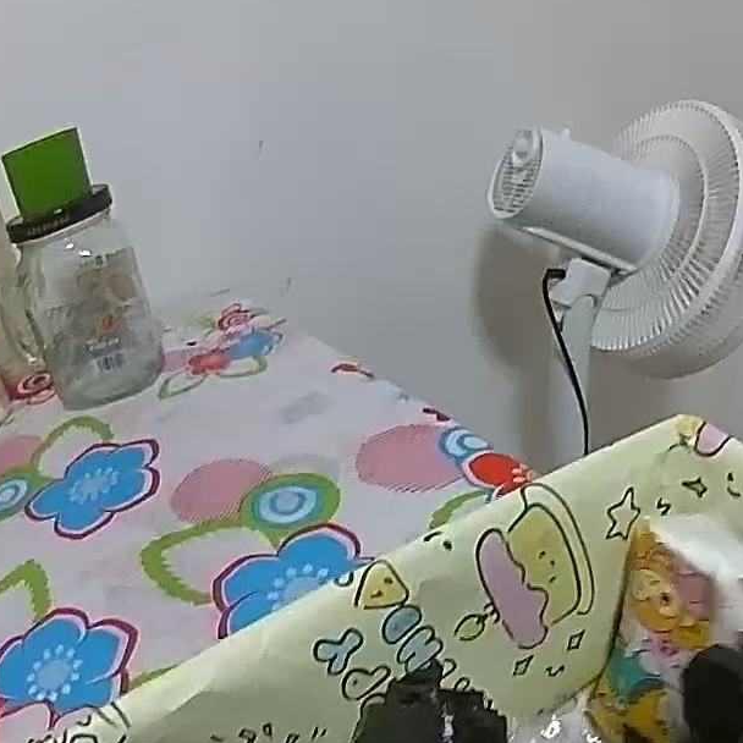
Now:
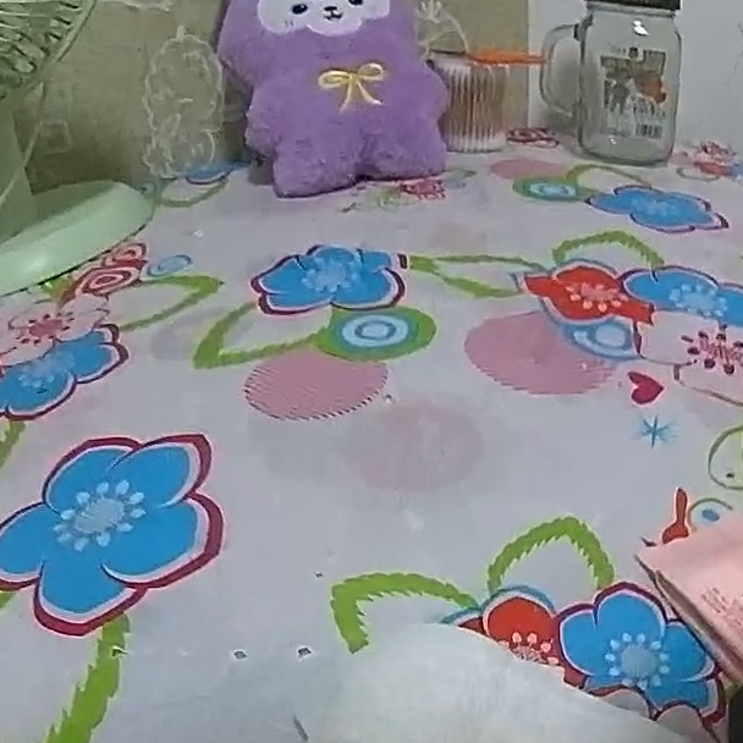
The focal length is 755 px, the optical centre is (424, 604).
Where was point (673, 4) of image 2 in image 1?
[104, 201]
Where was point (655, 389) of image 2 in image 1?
out of view
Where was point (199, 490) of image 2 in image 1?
out of view
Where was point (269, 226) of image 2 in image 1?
out of view
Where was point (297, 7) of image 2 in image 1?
out of view
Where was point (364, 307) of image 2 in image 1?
out of view
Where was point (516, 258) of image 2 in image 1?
out of view
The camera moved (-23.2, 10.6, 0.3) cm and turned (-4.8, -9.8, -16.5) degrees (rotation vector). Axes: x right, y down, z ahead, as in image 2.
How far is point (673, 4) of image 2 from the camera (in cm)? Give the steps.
In image 1: (104, 201)
Lens distortion: too large to triangulate
Depth by eye ≈ 38.7 cm
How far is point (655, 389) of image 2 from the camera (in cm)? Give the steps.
In image 1: out of view, so can't triangulate
Depth by eye ≈ 26.1 cm
